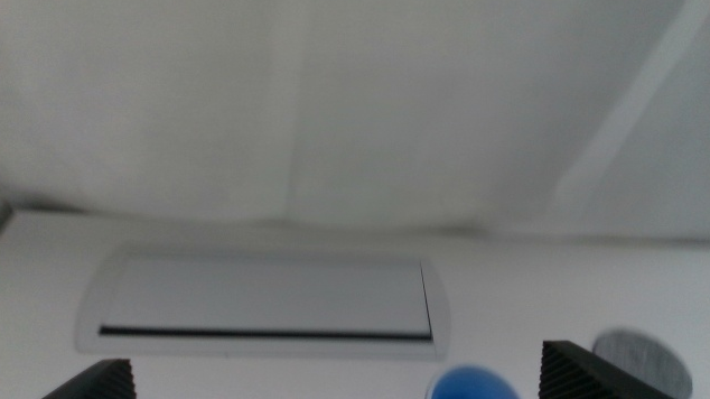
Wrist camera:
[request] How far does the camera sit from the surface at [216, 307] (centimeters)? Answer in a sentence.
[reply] From the lens, the surface at [216, 307] is about 49.7 cm away.
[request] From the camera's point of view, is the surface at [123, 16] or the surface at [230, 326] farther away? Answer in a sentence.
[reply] Of the surface at [230, 326] and the surface at [123, 16], the more distant from the viewpoint is the surface at [230, 326].
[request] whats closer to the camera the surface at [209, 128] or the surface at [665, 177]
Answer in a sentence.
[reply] Of the surface at [209, 128] and the surface at [665, 177], nearest the camera position is the surface at [209, 128].
